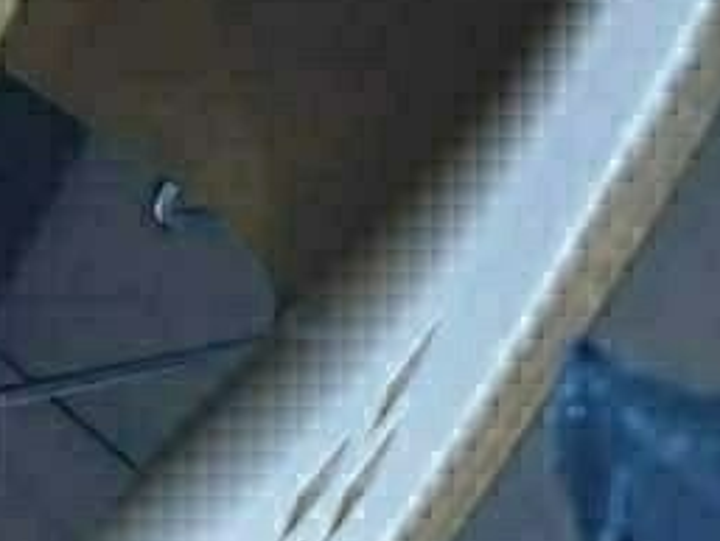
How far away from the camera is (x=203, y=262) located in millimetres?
1126

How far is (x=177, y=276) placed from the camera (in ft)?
3.731

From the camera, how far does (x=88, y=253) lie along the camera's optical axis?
3.792 feet

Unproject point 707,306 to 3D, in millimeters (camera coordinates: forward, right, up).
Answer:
(1010, 195, -21)

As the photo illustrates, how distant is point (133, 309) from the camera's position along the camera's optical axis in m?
1.160

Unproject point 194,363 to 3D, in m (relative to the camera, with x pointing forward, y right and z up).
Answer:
(1.155, -0.106, -0.060)

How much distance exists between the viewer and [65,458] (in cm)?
123.6

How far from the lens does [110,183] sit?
1128mm

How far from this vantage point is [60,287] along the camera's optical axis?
3.857 feet

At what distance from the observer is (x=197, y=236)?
1.116 meters

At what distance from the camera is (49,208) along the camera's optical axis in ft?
3.787
